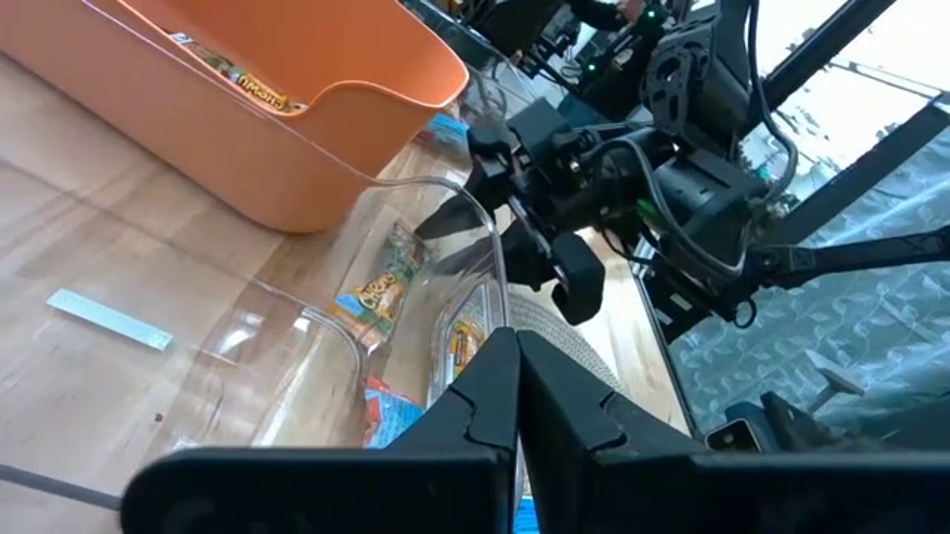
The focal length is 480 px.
lateral and vertical TCP move to the orange bin seen at (x=358, y=61) (cm; use signs: + is right and down): [-10.7, -8.3]
sideways alignment to the light blue bar seen at (x=64, y=301) (cm; positive means right): -17.2
end effector to the light blue bar seen at (x=64, y=301) axial (cm): 7.3
the orange bin seen at (x=358, y=61) along-axis distance ahead of gripper (cm): 31.8
